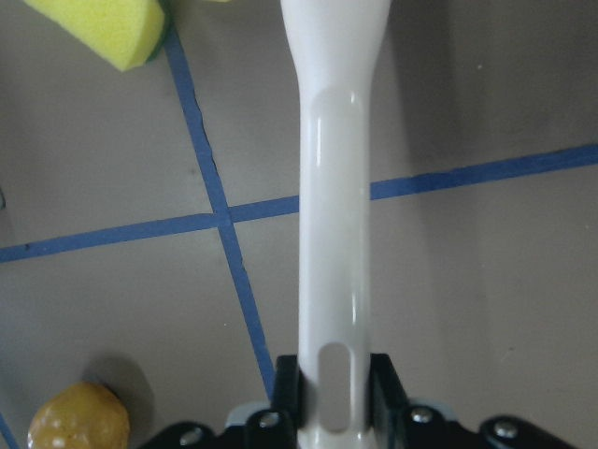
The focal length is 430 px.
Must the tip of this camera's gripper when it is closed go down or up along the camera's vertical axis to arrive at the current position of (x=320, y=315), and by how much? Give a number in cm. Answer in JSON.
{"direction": "up", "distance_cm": 2.9}

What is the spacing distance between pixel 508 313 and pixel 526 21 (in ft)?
0.503

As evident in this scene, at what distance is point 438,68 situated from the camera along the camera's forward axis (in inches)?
8.16

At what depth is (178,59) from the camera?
0.224 metres

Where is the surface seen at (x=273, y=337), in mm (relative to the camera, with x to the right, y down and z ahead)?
(-20, 74, 278)

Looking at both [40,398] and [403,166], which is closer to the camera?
[403,166]

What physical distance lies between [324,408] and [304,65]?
0.370 feet

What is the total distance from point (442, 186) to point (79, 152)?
0.206m

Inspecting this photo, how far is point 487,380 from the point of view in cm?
26.5

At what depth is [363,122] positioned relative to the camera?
14.4 cm

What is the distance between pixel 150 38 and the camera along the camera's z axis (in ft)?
0.679

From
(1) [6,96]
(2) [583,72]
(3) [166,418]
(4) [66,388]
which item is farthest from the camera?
(3) [166,418]

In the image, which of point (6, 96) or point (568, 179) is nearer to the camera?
point (568, 179)

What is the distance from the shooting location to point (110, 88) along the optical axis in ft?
0.772

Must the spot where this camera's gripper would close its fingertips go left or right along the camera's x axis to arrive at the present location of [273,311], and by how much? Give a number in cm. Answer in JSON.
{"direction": "left", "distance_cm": 3.0}

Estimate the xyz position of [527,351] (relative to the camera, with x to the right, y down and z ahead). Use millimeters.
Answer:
(131, 76, 253)

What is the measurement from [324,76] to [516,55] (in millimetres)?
114

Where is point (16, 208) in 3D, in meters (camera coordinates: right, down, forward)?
(-0.182, -0.009, 0.272)

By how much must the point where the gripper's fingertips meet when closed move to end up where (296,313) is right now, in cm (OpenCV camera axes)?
(-1.6, -0.3, 10.9)

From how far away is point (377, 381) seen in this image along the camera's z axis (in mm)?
138

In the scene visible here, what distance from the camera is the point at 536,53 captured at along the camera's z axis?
19.9 cm

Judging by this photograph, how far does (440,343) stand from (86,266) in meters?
0.229

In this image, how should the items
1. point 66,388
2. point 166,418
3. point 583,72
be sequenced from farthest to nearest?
point 166,418, point 66,388, point 583,72

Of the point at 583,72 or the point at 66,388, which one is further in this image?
the point at 66,388

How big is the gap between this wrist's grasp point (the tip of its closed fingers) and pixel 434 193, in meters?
0.118

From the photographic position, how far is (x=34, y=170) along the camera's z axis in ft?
0.855

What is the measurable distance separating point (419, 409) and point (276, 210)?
0.490 feet
